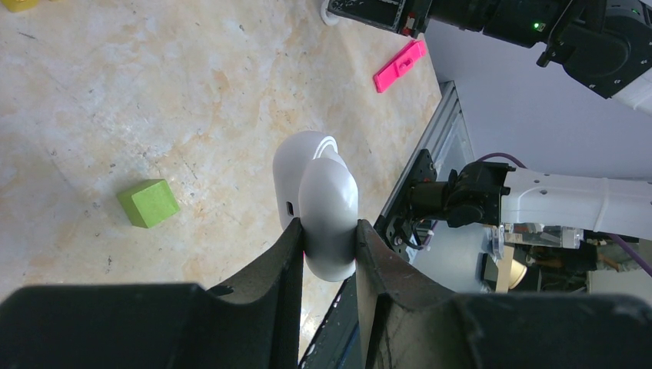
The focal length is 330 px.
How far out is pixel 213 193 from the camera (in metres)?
0.284

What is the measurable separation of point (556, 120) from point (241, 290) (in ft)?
2.535

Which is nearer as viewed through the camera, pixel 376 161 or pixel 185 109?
pixel 185 109

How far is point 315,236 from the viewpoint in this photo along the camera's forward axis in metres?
0.129

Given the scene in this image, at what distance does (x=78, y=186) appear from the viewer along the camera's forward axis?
20.9 centimetres

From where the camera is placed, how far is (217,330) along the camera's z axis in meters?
0.040

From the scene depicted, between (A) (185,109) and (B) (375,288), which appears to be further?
(A) (185,109)

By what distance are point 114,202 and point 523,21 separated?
36.6cm

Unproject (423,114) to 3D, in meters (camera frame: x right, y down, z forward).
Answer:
(0.167, -0.127, 0.604)

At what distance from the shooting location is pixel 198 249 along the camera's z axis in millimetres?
273

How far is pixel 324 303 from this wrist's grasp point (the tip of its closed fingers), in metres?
0.277

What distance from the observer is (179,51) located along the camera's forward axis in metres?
0.259

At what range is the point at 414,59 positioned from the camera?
1.767ft

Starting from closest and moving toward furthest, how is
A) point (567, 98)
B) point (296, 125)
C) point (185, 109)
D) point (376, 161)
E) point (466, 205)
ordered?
point (185, 109) → point (296, 125) → point (466, 205) → point (376, 161) → point (567, 98)

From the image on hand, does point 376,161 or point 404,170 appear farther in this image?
point 404,170

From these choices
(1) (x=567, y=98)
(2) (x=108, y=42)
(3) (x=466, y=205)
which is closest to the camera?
(2) (x=108, y=42)

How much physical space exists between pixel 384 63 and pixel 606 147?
512mm

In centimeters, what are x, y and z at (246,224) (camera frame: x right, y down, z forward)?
(-7.9, 3.8, 30.9)

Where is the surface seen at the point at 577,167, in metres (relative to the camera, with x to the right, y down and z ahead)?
(0.539, -0.036, 0.722)

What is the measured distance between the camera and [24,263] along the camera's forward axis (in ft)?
0.625

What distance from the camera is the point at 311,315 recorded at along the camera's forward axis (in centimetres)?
38.0

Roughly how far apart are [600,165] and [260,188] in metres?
0.737

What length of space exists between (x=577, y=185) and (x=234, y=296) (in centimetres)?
46.0

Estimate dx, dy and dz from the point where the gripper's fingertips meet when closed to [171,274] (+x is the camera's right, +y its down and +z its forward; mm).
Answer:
(-124, 50, 106)

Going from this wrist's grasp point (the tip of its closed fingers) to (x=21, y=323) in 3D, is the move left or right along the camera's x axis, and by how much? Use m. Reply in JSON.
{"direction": "left", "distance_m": 0.030}

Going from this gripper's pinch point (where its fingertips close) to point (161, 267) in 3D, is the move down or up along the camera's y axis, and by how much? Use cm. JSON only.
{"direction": "down", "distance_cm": 4.4}

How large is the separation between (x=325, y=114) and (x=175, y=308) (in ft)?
1.233
